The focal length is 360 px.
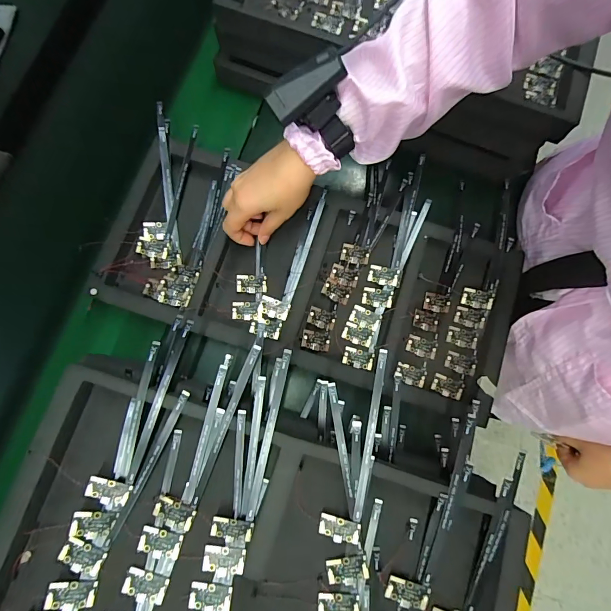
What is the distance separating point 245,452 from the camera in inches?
12.77

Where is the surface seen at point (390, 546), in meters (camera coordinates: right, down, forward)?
(0.079, 0.221, 0.331)

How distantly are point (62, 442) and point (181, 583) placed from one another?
164mm

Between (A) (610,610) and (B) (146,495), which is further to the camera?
(A) (610,610)

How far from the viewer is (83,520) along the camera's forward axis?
1.061 ft

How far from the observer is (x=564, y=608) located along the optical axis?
1.047 m

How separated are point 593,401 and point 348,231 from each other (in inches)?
12.00

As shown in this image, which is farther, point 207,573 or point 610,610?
point 610,610

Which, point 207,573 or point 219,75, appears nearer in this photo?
point 207,573

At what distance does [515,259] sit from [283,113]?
325 mm

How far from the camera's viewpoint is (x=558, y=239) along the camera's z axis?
0.346 meters

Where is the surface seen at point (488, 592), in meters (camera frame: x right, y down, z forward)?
(0.160, 0.250, 0.312)

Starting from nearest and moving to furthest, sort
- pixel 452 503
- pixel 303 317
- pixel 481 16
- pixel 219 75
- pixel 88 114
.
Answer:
pixel 481 16 < pixel 452 503 < pixel 303 317 < pixel 219 75 < pixel 88 114

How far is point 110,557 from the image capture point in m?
0.326

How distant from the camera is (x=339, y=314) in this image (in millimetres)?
444

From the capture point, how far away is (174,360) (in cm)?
33.6

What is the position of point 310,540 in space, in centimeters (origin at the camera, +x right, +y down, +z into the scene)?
(0.5, 21.4, 33.0)

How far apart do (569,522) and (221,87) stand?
1.432 metres

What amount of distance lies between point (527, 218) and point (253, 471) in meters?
0.405

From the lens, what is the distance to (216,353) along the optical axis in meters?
0.433

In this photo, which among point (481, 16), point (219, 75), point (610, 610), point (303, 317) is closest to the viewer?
point (481, 16)

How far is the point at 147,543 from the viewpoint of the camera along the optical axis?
329 millimetres

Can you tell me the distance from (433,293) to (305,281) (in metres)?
0.158
